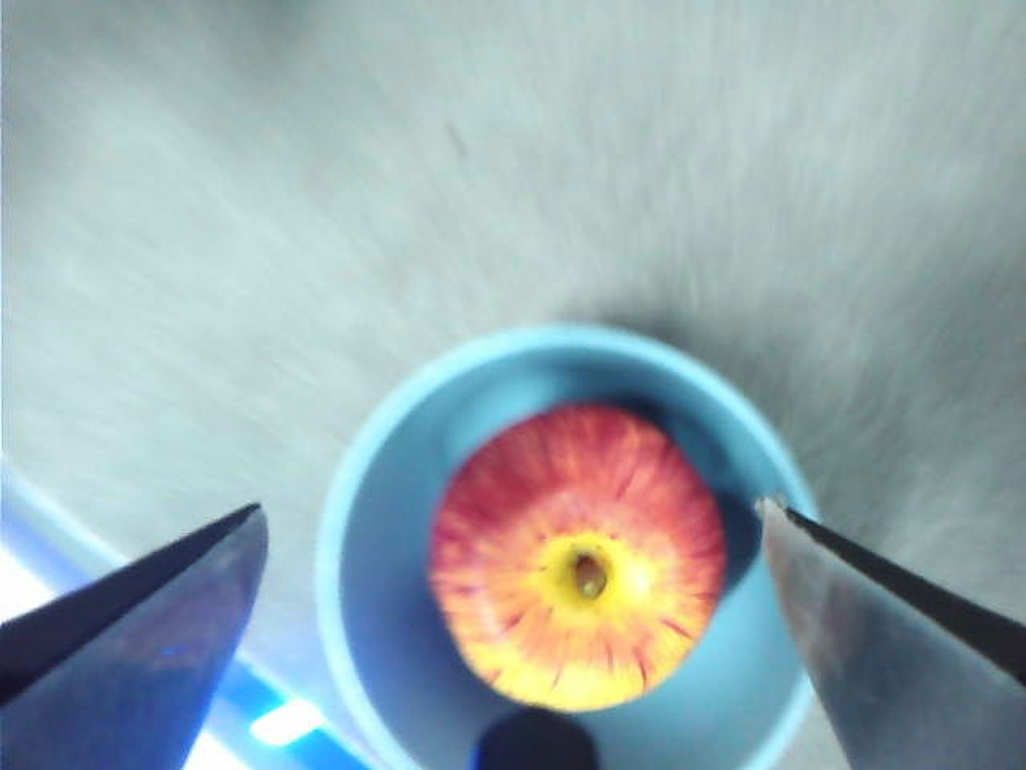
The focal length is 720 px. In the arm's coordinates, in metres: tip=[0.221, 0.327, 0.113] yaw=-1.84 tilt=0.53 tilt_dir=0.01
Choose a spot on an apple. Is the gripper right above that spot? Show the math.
Apple: pixel (579, 555)
Going straight down, the gripper lands at: (557, 537)
Error right in the image: about 0.004 m
Error up in the image: about -0.004 m
Image right, in the arm's axes = (cos(yaw), sin(yaw)) = (cos(-1.84), sin(-1.84)) = (-0.266, -0.964)
Image up, in the arm's axes = (-sin(yaw), cos(yaw)) = (0.964, -0.266)
Move = error right * image right + error up * image up = 0.004 * (-0.266, -0.964) + (-0.004) * (0.964, -0.266) = (-0.005, -0.003) m
New position = tip + move = (0.221, 0.327) + (-0.005, -0.003) = (0.216, 0.324) m
Length of the move = sqrt((-0.005)^2 + (-0.003)^2) = 0.006 m
Lined up (within 0.02 m)? 0.006 < 0.02, so yes
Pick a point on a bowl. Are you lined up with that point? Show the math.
Bowl: pixel (385, 546)
Going straight down, the gripper lands at: (557, 537)
Error right in the image: about -0.051 m
Error up in the image: about -0.006 m
Image right, in the arm's axes = (cos(yaw), sin(yaw)) = (cos(-1.84), sin(-1.84)) = (-0.266, -0.964)
Image up, in the arm's axes = (-sin(yaw), cos(yaw)) = (0.964, -0.266)
Move = error right * image right + error up * image up = -0.051 * (-0.266, -0.964) + (-0.006) * (0.964, -0.266) = (0.008, 0.051) m
New position = tip + move = (0.221, 0.327) + (0.008, 0.051) = (0.229, 0.378) m
Length of the move = sqrt(0.008^2 + 0.051^2) = 0.052 m
Lined up (within 0.02 m)? 0.052 >= 0.02, so no
